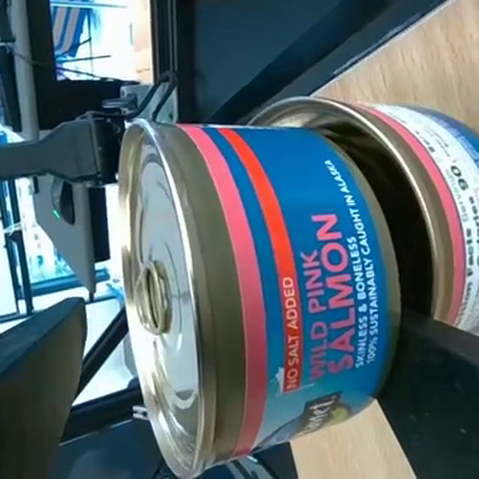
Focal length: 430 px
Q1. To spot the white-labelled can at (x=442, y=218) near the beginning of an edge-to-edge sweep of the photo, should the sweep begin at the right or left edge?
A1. right

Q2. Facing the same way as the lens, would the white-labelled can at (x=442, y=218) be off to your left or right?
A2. right

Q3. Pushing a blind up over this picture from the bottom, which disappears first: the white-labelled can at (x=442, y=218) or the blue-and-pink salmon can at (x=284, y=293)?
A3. the blue-and-pink salmon can

